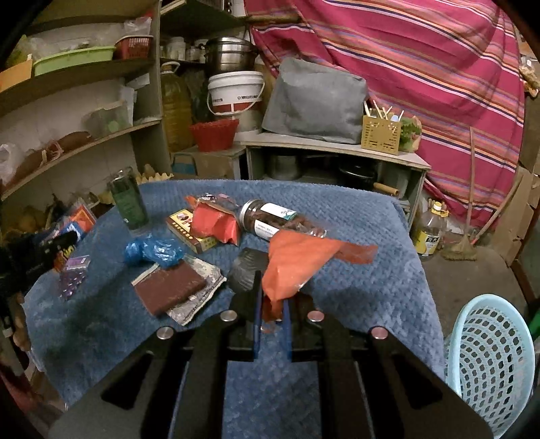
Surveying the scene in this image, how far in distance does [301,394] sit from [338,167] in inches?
31.90

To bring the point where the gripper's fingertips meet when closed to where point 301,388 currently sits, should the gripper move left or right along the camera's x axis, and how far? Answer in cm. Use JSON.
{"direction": "right", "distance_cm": 2.7}

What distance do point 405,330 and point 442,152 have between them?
119.0cm

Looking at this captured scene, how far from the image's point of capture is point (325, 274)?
0.265 metres

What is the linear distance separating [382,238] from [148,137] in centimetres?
98.8

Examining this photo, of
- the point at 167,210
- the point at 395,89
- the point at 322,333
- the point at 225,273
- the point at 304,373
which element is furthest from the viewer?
the point at 395,89

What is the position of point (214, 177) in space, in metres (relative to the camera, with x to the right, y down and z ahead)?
(-0.227, -0.178, 0.801)

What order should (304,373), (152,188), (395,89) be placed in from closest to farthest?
(304,373) → (152,188) → (395,89)

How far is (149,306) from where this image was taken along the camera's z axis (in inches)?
8.08

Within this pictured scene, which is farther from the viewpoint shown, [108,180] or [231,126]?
[231,126]

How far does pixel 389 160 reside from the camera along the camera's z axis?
63.5 cm

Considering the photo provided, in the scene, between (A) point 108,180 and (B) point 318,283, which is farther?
(A) point 108,180

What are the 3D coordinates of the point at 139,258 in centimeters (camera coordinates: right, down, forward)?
(-20.5, 5.6, 27.4)

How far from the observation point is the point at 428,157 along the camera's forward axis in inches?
35.26

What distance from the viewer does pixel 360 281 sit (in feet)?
0.810

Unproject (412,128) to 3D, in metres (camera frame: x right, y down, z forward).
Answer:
(0.643, -0.426, 0.715)

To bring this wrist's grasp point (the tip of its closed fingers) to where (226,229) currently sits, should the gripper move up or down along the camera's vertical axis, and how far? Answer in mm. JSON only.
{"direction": "up", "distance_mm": 24}

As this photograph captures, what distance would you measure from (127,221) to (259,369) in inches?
13.87

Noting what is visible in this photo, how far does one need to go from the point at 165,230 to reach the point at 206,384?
37.9cm

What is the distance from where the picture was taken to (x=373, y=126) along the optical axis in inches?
25.48

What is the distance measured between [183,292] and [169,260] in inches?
2.06

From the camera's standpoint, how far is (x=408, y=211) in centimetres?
73.1

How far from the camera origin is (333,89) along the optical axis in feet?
2.189

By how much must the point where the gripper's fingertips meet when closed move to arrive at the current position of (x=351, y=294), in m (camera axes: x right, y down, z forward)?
(0.098, 0.052, 0.102)

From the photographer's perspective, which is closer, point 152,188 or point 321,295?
point 321,295

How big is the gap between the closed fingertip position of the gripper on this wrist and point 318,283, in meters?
0.143

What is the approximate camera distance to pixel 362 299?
223 millimetres
